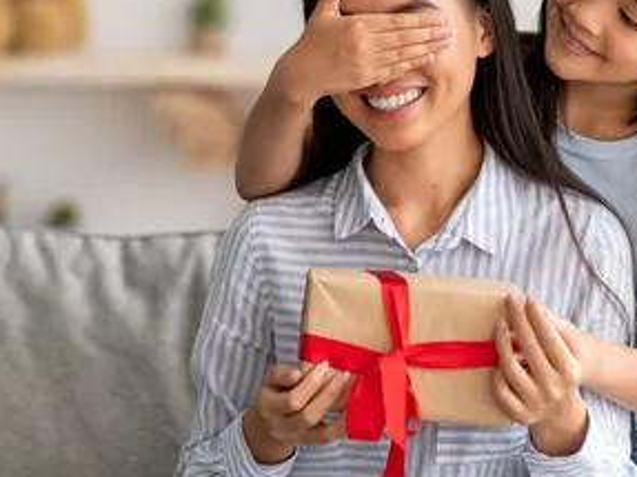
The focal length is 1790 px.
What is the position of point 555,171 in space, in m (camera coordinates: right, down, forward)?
(0.25, -0.07, 1.83)

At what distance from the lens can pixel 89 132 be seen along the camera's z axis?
16.2 feet

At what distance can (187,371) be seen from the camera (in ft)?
7.19

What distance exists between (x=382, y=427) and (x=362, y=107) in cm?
32

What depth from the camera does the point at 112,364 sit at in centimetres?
221

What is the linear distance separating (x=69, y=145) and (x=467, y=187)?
10.5 ft

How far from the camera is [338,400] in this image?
5.40 feet

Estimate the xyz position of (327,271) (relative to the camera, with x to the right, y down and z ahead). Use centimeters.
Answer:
(1, 3, 164)

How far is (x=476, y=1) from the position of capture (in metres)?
1.78

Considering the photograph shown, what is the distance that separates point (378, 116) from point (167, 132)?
3048 mm

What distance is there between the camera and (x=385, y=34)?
168 centimetres

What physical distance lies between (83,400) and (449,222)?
0.62m

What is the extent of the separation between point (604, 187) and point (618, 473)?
0.34 m

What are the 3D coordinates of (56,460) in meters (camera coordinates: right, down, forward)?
(-0.32, 0.27, 2.20)

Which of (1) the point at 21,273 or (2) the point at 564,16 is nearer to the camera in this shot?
(2) the point at 564,16

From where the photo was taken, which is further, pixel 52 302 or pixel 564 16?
pixel 52 302

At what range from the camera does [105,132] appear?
16.1 ft

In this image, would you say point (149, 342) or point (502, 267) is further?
point (149, 342)

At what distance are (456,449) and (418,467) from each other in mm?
42

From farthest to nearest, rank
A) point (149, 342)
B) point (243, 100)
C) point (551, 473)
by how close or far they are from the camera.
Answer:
point (243, 100), point (149, 342), point (551, 473)

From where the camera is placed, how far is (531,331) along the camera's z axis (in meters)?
1.59

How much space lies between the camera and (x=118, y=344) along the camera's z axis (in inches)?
87.3

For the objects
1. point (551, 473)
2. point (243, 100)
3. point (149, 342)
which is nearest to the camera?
point (551, 473)
